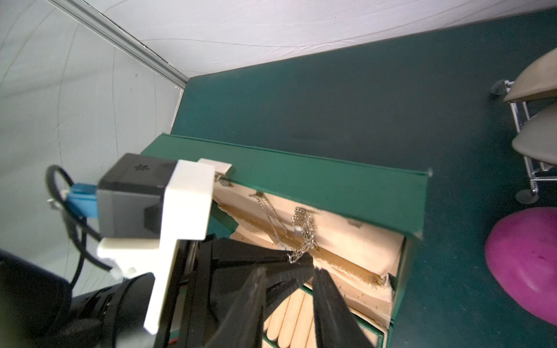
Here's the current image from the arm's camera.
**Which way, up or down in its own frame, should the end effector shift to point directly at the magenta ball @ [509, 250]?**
down

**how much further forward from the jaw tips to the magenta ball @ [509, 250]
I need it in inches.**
2.1

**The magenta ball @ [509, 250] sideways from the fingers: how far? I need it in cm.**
right by 18.2

